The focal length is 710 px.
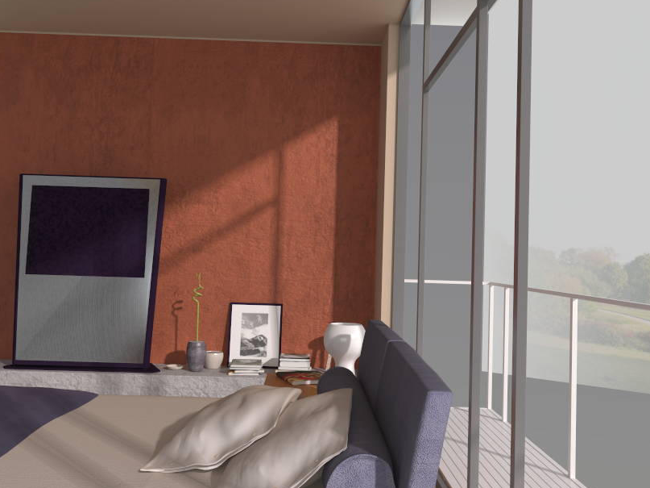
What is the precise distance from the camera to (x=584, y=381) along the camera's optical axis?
2142 centimetres

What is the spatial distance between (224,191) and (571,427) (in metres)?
3.55

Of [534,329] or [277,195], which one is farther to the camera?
[534,329]

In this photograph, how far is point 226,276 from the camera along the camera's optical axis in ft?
20.6

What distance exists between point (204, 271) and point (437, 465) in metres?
4.75

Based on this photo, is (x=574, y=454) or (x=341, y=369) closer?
(x=341, y=369)

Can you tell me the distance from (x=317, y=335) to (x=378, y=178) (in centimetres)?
147

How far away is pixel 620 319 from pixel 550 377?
2820 mm

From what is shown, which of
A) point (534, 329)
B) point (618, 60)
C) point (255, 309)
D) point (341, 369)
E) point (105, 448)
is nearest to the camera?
point (105, 448)

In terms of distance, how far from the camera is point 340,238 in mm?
6314

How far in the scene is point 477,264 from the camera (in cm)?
303

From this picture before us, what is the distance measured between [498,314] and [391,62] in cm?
1850

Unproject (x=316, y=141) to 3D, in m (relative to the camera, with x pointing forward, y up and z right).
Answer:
(6.32, 0.91, -0.07)

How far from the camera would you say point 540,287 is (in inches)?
879

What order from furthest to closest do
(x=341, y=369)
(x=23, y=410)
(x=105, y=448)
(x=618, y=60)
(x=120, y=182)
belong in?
(x=618, y=60) > (x=120, y=182) > (x=341, y=369) > (x=23, y=410) > (x=105, y=448)

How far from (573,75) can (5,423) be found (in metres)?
21.9

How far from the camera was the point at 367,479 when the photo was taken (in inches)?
71.7

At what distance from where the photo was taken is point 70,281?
229 inches

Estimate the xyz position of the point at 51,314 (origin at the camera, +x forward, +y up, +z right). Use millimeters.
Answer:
(5780, -565, -2214)

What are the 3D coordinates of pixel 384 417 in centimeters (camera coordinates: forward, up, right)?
(226, -54, 19)

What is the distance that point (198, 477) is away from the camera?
2.18m

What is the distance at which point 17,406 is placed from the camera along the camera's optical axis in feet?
9.60
